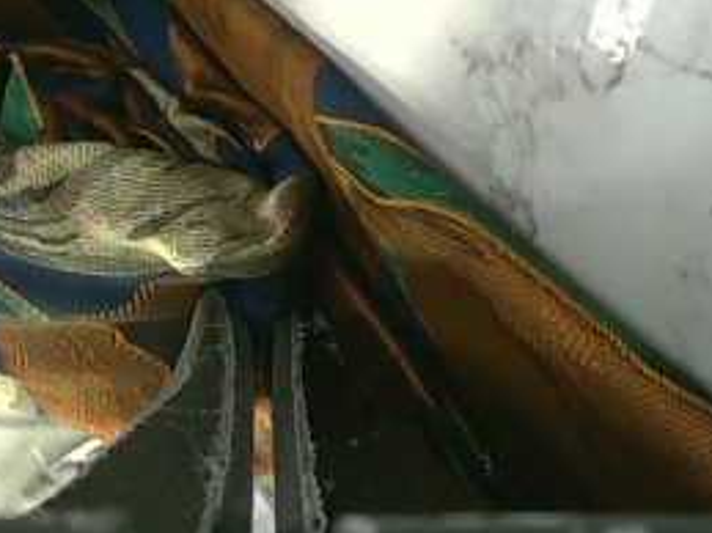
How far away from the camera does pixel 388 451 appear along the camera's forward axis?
0.09m

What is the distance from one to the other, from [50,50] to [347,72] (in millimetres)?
52

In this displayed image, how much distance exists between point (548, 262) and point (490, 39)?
2.3 cm

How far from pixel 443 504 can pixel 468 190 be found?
0.04 m

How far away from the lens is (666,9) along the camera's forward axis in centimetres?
6.4

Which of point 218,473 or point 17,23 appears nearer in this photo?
point 218,473

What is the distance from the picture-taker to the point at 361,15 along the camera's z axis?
0.10 meters

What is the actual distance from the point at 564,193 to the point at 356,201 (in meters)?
0.03

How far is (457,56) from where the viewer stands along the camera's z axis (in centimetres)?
9.1

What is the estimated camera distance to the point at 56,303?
136mm

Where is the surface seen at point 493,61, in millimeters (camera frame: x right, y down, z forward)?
(11, -17, 86)

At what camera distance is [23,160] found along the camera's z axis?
0.437ft

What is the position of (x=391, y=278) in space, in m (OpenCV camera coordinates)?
(0.004, 0.001, 0.116)

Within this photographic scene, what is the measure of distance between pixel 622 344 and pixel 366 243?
33 mm

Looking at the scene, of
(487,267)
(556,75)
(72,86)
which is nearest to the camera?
(556,75)

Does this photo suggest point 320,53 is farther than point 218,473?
Yes

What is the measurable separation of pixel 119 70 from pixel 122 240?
0.03 m

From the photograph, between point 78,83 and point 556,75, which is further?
point 78,83

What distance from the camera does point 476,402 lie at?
112 mm

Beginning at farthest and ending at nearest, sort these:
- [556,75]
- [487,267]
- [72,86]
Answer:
1. [72,86]
2. [487,267]
3. [556,75]

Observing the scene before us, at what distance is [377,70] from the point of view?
10.7 cm

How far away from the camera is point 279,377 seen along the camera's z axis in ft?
0.38

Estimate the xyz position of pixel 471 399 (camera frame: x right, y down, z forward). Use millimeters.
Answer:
(12, 13, 113)
